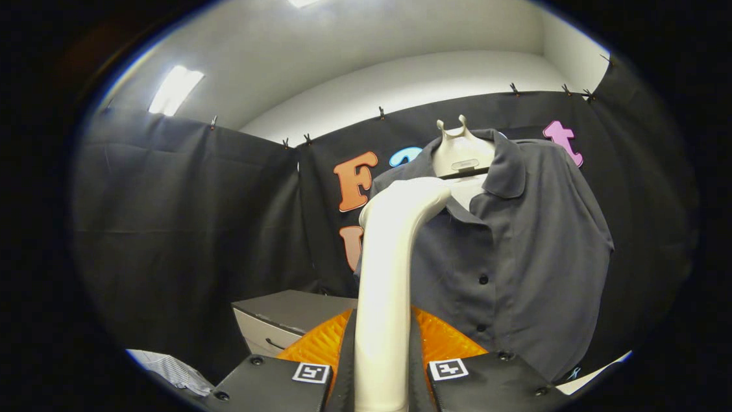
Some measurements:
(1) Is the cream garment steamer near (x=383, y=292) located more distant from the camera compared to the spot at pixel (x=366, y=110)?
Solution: nope
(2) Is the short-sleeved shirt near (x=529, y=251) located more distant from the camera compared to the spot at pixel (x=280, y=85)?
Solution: nope
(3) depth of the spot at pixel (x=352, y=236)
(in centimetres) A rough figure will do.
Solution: 124 cm
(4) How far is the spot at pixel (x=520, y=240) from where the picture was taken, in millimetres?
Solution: 249 mm
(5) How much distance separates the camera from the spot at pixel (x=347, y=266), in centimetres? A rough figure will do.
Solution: 124 cm
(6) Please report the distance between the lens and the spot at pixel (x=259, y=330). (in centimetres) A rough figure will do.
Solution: 51 cm
